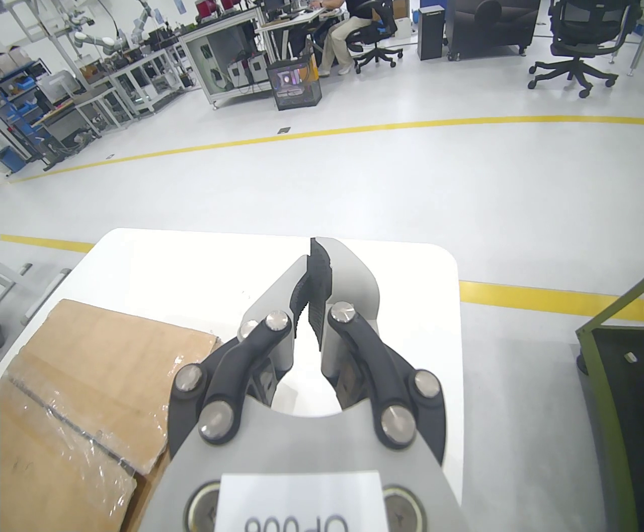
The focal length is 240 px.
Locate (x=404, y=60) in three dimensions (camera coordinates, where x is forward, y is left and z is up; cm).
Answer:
(244.2, -96.7, 208.3)

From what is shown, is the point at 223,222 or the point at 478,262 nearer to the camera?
the point at 478,262

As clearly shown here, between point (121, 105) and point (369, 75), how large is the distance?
3567 mm

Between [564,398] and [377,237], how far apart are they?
2.727 ft

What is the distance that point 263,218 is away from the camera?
1405mm

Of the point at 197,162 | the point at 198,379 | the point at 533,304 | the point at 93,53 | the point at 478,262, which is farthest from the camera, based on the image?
the point at 93,53

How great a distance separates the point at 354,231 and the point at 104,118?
456.4cm

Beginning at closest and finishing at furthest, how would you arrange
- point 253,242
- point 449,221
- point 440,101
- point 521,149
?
point 253,242 → point 449,221 → point 521,149 → point 440,101

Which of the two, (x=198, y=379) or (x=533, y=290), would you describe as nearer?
(x=198, y=379)

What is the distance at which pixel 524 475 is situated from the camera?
22.17 inches

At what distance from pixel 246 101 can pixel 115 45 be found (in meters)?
2.707

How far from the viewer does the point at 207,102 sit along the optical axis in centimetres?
301.5

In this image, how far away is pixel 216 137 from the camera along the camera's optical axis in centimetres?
225.7

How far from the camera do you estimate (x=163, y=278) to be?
487 mm

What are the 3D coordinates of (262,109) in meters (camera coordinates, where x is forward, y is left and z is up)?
(2.417, 0.522, 1.488)

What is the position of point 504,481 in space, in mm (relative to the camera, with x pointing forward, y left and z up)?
(568, -512, -599)

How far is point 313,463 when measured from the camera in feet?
0.167

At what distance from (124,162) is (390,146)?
266.4 centimetres

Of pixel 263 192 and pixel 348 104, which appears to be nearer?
pixel 263 192

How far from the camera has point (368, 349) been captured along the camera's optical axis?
0.074 metres

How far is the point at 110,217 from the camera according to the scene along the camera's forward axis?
185.0cm

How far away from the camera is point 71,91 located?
333.6cm

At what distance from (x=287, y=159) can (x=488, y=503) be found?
6.185ft
